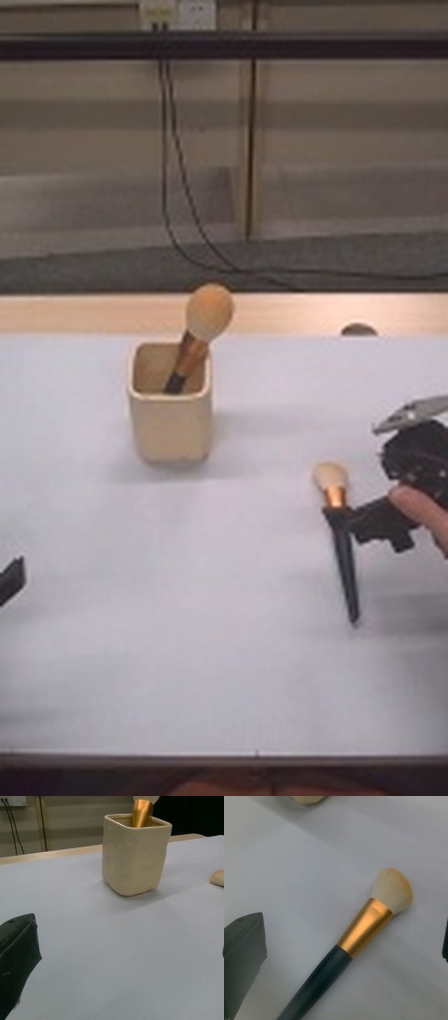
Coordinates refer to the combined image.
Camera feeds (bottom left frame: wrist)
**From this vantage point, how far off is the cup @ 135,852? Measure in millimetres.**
275 millimetres.

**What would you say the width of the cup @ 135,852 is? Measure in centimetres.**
9.6 centimetres.

